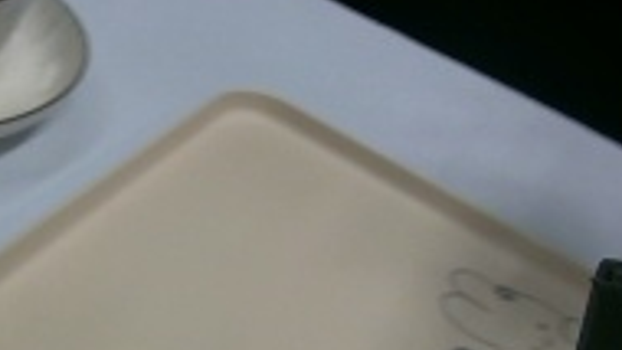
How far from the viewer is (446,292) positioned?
1.196 feet

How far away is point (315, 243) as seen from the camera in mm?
356

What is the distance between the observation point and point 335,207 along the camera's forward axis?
38.6cm

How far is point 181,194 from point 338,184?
0.318 ft

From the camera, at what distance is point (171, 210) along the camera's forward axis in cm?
33.3

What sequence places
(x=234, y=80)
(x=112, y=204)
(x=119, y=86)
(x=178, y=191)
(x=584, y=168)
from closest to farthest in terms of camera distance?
(x=112, y=204)
(x=178, y=191)
(x=119, y=86)
(x=234, y=80)
(x=584, y=168)

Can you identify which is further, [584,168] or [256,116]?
[584,168]

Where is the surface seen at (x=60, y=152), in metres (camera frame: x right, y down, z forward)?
(-0.123, -0.012, 0.340)

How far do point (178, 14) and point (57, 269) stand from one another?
0.27m

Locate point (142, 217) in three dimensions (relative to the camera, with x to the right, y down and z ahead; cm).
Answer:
(-7.7, 1.9, 32.0)

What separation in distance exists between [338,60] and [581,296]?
230 mm

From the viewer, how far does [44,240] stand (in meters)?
0.28

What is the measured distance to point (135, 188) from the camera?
0.34 metres

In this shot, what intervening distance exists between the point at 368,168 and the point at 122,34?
0.581ft

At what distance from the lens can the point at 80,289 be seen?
272 millimetres

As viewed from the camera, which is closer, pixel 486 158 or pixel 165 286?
pixel 165 286

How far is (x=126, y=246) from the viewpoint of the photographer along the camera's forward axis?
301 mm

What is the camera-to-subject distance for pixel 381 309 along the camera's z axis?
33.6 centimetres

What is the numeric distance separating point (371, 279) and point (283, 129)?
0.388 ft

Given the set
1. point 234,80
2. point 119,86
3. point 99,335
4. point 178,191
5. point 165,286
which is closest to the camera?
point 99,335

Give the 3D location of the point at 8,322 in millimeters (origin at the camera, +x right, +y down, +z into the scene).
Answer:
(-112, 54, 246)

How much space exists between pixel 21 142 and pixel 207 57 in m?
0.17
